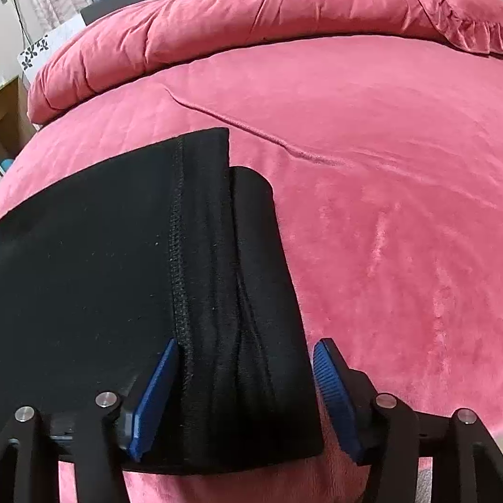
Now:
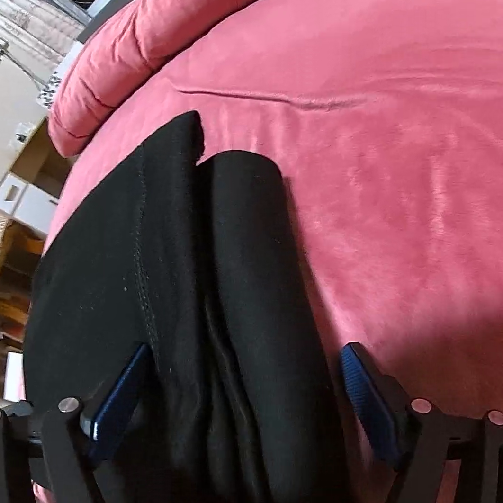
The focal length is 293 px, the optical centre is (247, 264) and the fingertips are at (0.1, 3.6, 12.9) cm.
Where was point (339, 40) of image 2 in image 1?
[333, 111]
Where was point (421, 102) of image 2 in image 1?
[382, 177]
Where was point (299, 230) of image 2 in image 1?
[280, 238]
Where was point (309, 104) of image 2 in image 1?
[300, 154]
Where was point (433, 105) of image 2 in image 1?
[390, 181]
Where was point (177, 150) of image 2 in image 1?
[219, 154]
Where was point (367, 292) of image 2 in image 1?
[324, 285]
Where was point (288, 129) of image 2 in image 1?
[279, 166]
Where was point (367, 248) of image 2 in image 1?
[327, 259]
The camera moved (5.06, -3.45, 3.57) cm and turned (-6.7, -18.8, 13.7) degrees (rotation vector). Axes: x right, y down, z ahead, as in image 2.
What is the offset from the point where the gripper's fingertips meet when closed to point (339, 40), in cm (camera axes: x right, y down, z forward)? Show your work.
Same point in image 1: (333, 111)
Lens distortion: too large to triangulate
Depth ≈ 19.1 cm
Right of the camera ≈ 8.0 cm
Down from the camera ≈ -19.6 cm
From the fingertips = (right, down, depth) - fingertips = (8.0, -19.6, 19.1) - (0.1, 3.6, 12.9) = (7.9, -23.2, 6.2) cm
Is that point where the fingertips would close? no
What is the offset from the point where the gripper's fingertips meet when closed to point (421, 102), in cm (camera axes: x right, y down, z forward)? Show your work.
Same point in image 1: (382, 177)
Lens distortion: too large to triangulate
Depth ≈ 12.5 cm
Right of the camera ≈ 9.8 cm
Down from the camera ≈ -9.2 cm
From the fingertips = (right, down, depth) - fingertips = (9.8, -9.2, 12.5) - (0.1, 3.6, 12.9) = (9.7, -12.8, -0.4) cm
Is that point where the fingertips would close? no
